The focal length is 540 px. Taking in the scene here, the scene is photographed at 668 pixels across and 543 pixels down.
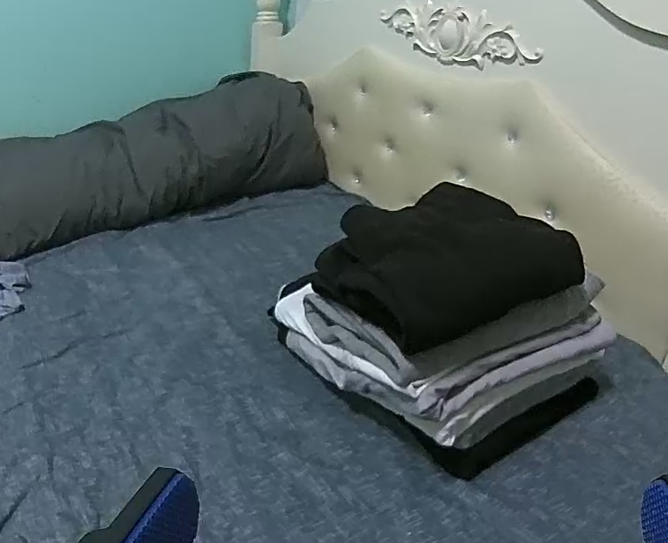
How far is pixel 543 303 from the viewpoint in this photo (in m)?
0.506

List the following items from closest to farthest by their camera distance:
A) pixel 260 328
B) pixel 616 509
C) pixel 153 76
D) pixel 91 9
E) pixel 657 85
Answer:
1. pixel 616 509
2. pixel 657 85
3. pixel 260 328
4. pixel 91 9
5. pixel 153 76

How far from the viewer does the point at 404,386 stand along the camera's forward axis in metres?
0.475

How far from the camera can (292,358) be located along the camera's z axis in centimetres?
75.0

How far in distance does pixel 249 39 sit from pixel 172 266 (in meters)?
0.773

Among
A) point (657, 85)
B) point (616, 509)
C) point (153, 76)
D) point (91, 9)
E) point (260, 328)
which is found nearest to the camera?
point (616, 509)

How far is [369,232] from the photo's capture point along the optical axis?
1.795 feet

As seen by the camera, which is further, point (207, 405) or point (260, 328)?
point (260, 328)

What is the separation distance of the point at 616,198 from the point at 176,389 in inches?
25.70

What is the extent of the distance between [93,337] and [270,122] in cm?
59.2

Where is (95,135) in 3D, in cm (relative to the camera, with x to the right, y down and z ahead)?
(-52.4, -29.9, 110.1)

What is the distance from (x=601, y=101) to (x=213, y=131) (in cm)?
75.2

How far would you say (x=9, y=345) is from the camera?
0.750 m

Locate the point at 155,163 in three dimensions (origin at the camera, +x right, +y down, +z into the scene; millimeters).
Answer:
(-366, -221, 1074)

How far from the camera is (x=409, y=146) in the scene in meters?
1.025

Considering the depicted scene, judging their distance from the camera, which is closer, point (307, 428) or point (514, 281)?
point (514, 281)

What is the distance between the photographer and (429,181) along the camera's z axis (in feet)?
3.308

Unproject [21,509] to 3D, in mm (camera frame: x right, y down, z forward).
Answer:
(-355, 246, 496)

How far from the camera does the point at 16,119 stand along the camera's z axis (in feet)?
3.770

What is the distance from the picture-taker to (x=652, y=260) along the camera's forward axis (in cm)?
67.1

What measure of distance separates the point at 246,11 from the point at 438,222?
1.129 metres

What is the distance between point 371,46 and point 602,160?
555 mm
